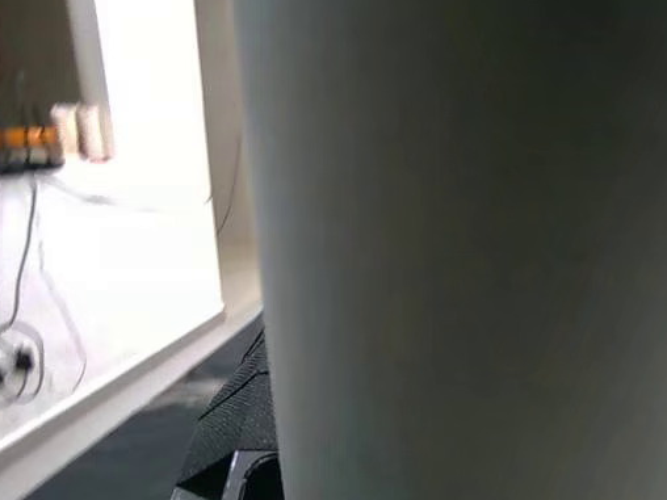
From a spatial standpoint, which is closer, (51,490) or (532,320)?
(532,320)

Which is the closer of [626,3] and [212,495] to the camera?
[626,3]

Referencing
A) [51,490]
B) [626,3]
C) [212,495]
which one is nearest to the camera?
[626,3]

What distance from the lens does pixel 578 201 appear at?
1.62 inches

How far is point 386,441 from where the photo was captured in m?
0.055

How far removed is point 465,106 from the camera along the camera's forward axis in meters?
0.040

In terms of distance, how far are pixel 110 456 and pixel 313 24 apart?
1.706 feet

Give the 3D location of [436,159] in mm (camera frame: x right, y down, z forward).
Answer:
(9, -7, 43)

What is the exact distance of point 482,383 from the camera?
0.161ft

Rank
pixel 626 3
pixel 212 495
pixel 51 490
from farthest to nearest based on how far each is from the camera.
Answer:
pixel 51 490 > pixel 212 495 > pixel 626 3

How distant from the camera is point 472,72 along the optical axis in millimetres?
39

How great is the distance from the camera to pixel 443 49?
1.56 inches

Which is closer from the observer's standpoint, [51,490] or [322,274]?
[322,274]

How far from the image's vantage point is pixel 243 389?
0.080 metres

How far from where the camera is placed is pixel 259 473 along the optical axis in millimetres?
68

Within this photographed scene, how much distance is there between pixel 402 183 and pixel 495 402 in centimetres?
2.3

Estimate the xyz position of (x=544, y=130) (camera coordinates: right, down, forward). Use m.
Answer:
(0.016, -0.009, 0.040)

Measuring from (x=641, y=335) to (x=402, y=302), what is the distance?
2.2 cm

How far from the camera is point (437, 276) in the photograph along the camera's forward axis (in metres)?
0.046

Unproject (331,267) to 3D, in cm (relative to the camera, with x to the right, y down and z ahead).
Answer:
(0.0, 0.2, 5.0)

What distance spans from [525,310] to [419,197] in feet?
0.045
